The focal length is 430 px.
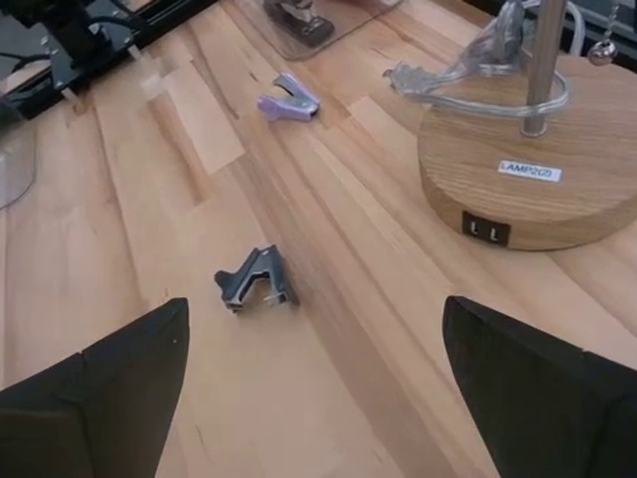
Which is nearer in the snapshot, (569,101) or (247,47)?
(569,101)

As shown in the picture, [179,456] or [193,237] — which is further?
[193,237]

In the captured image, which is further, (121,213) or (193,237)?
(121,213)

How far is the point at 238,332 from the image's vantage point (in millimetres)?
300

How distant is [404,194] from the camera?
324mm

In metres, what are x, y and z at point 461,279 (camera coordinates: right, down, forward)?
(0.088, 0.025, 0.278)

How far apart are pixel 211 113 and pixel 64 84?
26.1cm

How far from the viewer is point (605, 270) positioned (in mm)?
258

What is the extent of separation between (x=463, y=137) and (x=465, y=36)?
0.514ft

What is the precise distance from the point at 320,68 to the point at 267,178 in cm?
14.3

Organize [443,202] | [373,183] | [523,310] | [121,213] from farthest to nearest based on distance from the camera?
[121,213], [373,183], [443,202], [523,310]

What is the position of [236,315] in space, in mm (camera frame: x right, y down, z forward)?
(-60, 55, 308)

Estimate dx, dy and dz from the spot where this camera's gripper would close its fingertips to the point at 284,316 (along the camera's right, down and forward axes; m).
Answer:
(-0.024, 0.035, 0.188)

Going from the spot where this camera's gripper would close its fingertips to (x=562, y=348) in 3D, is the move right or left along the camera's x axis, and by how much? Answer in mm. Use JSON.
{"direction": "right", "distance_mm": 43}

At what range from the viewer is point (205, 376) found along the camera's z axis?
28.9cm

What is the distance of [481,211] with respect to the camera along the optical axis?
0.264 metres

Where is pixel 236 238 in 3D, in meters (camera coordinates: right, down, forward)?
(-0.067, -0.001, 0.347)

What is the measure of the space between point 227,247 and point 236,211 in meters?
0.036

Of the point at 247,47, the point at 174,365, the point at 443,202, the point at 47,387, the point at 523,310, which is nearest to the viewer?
the point at 47,387

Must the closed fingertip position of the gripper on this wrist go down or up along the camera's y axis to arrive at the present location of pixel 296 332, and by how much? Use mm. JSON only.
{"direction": "down", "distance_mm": 44}

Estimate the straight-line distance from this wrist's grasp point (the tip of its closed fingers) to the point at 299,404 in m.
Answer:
0.174

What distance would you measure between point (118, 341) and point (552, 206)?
24.6cm

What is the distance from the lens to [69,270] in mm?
384

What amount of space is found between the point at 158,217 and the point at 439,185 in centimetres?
24.8

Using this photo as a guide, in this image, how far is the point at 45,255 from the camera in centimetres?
40.5

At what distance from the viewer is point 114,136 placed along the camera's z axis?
48.2 cm

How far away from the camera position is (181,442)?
0.268m
